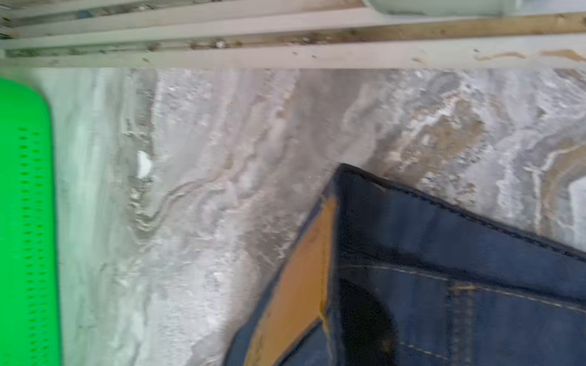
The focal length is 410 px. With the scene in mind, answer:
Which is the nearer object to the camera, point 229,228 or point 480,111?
point 480,111

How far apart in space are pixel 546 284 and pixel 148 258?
0.281 m

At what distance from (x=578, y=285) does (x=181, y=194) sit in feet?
0.821

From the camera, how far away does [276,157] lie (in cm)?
25.6

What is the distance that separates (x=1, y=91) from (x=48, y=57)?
83mm

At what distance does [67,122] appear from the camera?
1.274 feet

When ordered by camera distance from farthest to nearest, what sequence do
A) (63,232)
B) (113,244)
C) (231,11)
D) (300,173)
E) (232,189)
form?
(63,232) > (113,244) > (231,11) > (232,189) > (300,173)

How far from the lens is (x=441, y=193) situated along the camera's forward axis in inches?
7.81

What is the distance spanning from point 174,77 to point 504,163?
0.740ft

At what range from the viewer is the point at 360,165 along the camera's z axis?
0.731 ft

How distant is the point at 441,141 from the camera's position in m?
0.197

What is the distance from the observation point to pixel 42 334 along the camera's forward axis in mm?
404

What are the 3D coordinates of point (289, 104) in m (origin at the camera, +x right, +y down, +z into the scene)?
(-0.002, -0.043, 0.248)

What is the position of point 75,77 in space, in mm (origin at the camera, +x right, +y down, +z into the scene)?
(-190, -85, 376)

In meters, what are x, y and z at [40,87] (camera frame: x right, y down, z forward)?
(-0.240, -0.085, 0.411)

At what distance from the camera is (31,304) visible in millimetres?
389

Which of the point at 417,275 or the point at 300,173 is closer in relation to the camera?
the point at 417,275

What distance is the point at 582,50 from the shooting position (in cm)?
17.5

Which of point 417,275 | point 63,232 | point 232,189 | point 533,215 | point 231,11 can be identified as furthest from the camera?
point 63,232

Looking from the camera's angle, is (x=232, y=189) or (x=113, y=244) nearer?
(x=232, y=189)

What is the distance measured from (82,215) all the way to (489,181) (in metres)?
0.350

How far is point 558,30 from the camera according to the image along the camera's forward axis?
182mm

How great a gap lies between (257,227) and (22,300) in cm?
26.1
